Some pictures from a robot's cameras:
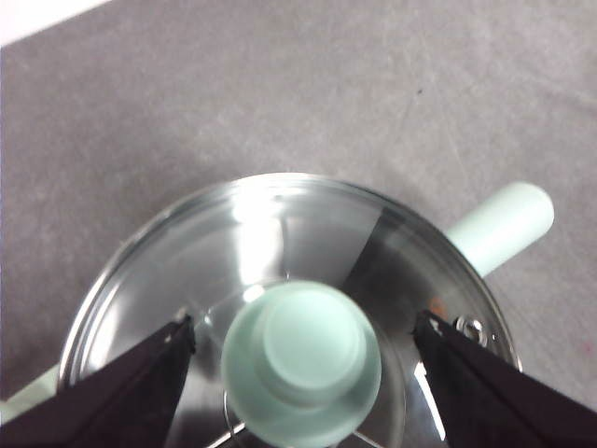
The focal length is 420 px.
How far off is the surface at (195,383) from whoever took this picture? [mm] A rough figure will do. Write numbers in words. One hundred sixty-one millimetres.
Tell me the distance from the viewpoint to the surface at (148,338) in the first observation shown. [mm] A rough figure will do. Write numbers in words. One hundred four millimetres.
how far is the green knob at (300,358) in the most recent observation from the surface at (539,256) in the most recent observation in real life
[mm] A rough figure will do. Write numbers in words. Three hundred one millimetres.
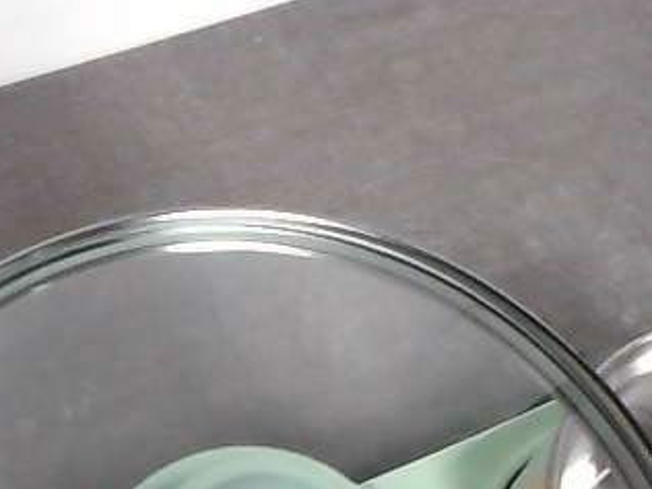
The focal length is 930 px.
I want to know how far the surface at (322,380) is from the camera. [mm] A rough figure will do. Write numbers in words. Four hundred fifty-nine millimetres.
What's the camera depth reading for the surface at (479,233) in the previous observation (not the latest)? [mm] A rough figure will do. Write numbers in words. Two hundred nine millimetres.
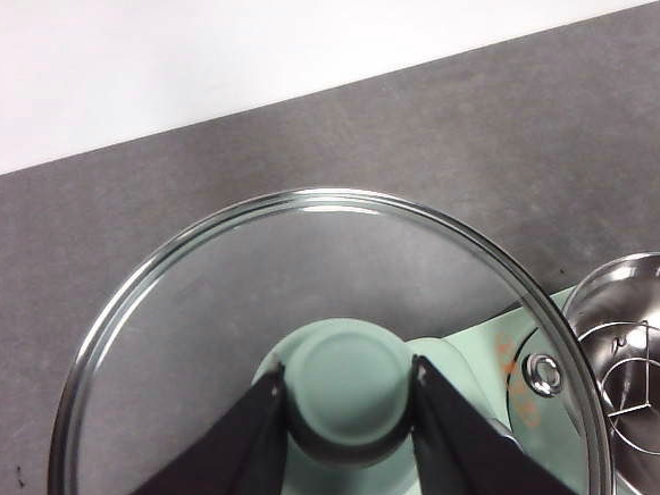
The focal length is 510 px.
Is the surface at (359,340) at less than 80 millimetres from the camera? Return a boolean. False
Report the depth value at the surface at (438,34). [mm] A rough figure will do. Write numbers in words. Five hundred sixty-five millimetres.
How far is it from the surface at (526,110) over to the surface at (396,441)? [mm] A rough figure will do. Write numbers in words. Five hundred twenty-eight millimetres.
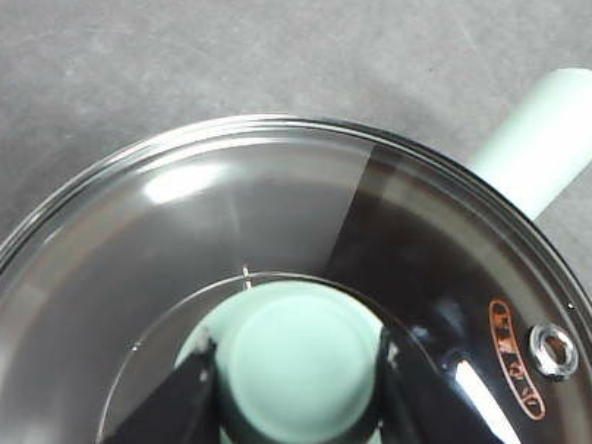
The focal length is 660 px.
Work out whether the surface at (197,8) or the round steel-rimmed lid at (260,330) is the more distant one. The surface at (197,8).
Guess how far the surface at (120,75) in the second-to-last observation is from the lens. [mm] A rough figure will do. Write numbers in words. Four hundred fifty-eight millimetres.
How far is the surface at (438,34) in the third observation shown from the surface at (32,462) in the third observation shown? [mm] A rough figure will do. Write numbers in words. Five hundred forty-four millimetres.
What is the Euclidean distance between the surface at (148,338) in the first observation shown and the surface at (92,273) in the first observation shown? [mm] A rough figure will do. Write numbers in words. Two hundred twenty-nine millimetres.
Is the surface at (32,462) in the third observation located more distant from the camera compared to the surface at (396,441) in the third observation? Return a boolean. True
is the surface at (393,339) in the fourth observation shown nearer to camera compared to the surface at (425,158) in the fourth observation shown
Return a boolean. True
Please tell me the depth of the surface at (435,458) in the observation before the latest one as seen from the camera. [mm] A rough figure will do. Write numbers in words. Ninety-six millimetres.
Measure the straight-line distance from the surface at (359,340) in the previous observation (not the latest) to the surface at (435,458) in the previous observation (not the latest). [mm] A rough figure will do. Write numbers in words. Thirty millimetres.
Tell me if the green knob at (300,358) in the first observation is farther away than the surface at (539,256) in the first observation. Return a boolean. False
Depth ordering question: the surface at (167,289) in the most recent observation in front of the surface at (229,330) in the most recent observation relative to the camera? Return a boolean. False
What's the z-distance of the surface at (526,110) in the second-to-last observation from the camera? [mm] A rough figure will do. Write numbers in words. Five hundred fifty-seven millimetres.
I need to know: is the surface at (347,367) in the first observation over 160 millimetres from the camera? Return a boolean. False
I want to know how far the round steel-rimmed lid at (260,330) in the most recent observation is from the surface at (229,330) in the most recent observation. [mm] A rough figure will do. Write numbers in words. Six millimetres.
